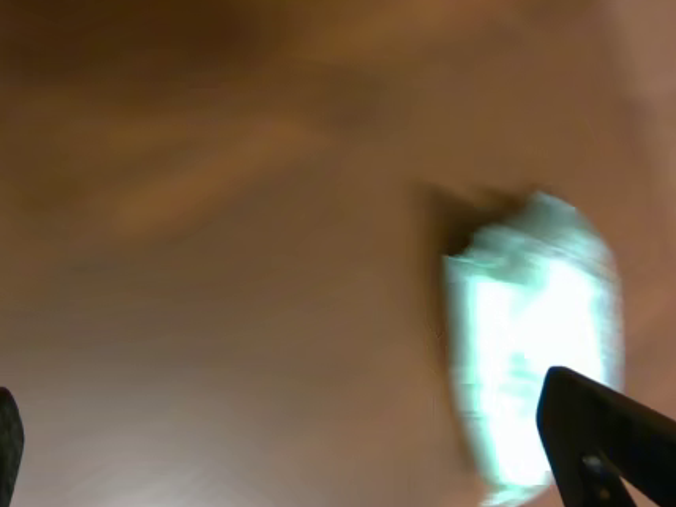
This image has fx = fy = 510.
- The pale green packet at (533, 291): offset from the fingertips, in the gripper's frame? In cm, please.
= 11.9 right, 4.7 down and 12.7 forward
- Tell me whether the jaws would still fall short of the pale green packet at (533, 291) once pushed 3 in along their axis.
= Yes
